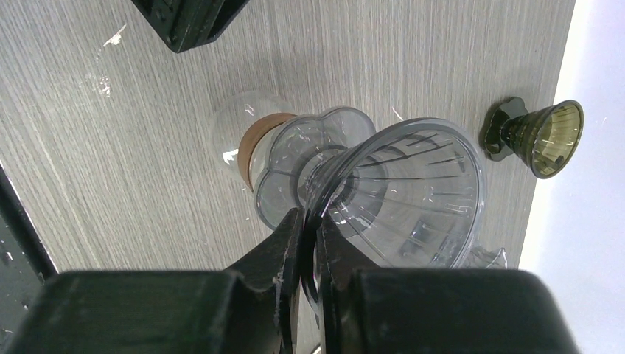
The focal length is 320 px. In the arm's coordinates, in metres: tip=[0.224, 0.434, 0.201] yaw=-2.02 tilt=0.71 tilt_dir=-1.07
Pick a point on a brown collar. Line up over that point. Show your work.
Brown collar: at (250, 145)
Where the gripper would land: (280, 189)
Gap right in the image ~ 0.002 m
Gap up in the image ~ 0.012 m
Image right, in the arm's axes = (cos(yaw), sin(yaw)) = (cos(-2.02), sin(-2.02)) = (-0.434, -0.901)
Image up, in the arm's axes = (-sin(yaw), cos(yaw)) = (0.901, -0.434)
Move = gap right * image right + gap up * image up = 0.002 * (-0.434, -0.901) + 0.012 * (0.901, -0.434) = (0.010, -0.007) m
Goal = tip + move = (0.224, 0.434) + (0.010, -0.007) = (0.234, 0.427) m
Length of the move = sqrt(0.010**2 + (-0.007)**2) = 0.012 m
Already lined up (within 0.02 m)? 0.012 < 0.02, so yes
